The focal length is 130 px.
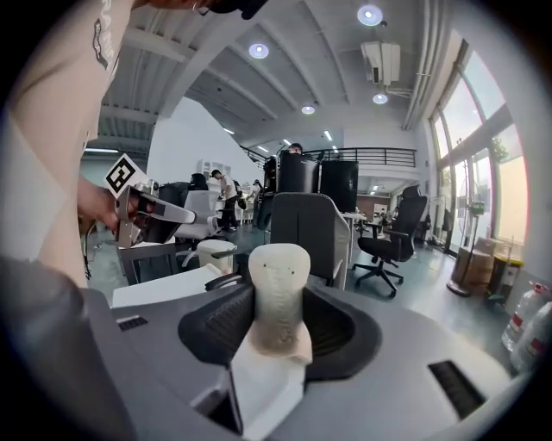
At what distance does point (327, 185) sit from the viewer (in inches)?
40.36

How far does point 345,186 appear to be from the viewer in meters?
0.96

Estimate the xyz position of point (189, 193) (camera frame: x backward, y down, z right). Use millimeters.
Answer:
(-1341, -367, -1064)

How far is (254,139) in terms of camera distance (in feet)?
18.56

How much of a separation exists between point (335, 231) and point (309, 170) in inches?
27.42

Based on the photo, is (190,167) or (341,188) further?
(190,167)

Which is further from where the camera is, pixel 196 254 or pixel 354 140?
pixel 354 140

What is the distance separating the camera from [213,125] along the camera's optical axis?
2530mm

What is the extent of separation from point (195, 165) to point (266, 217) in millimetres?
2300

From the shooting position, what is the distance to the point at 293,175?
37.73 inches

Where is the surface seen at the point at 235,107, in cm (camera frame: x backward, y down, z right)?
(-392.0, -456.7, -168.9)

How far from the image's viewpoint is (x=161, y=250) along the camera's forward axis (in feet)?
2.15

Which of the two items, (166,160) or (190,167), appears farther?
(190,167)

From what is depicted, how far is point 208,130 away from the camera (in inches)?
95.97

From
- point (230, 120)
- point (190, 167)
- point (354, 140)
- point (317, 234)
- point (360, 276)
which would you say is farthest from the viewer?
point (230, 120)

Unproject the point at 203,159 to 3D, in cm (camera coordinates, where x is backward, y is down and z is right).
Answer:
(-252.9, -146.2, -170.2)

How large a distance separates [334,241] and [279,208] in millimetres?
287

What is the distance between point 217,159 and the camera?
2.87m

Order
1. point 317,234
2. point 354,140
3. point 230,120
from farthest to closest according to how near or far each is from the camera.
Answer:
point 230,120 → point 354,140 → point 317,234

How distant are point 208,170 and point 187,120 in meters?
1.19

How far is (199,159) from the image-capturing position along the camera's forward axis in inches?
96.00

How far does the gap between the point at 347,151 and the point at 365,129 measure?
97.9 cm

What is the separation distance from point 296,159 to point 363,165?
3.77 m
